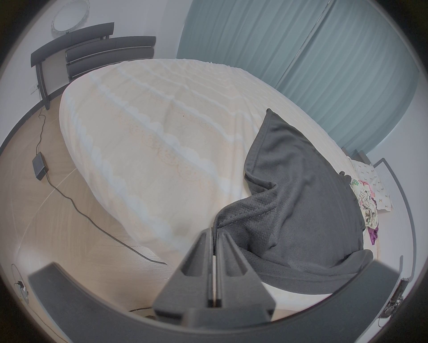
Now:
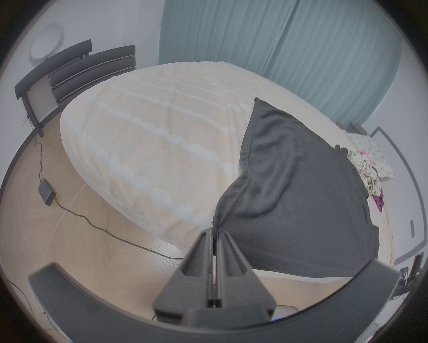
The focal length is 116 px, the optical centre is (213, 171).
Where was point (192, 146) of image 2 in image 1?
[187, 151]
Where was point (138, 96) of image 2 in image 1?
[143, 84]
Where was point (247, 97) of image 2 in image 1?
[259, 107]
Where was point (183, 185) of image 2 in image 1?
[165, 198]
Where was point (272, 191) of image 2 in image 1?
[272, 221]
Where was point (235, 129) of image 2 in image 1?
[241, 139]
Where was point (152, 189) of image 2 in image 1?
[129, 195]
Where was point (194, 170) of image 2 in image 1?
[183, 180]
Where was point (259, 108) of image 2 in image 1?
[270, 120]
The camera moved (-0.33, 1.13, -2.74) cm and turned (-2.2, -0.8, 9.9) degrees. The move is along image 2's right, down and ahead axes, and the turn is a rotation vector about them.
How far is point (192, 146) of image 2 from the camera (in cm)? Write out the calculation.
Match in image 1: (187, 151)
Lens distortion: small
Corrected for the turn = (187, 151) rotated by (2.2, 0.8, -9.9) degrees = (185, 151)
Disparity in x = 185 - 192 = -7 px, too small to triangulate
Depth by eye: about 15.8 cm
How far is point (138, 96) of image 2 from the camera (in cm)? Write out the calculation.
Match in image 1: (143, 84)
Lens distortion: too large to triangulate
Depth by eye: about 21.2 cm
